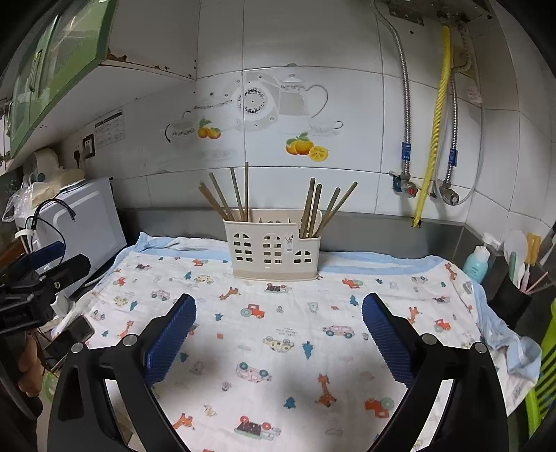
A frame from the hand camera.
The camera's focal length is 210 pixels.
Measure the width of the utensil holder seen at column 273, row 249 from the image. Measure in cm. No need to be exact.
Close to 19 cm.
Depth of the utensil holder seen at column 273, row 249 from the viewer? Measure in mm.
The depth is 427 mm.
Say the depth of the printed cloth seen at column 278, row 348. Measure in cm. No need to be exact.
Estimated at 31 cm.
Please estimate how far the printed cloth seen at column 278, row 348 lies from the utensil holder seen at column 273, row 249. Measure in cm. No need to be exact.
About 19 cm apart.
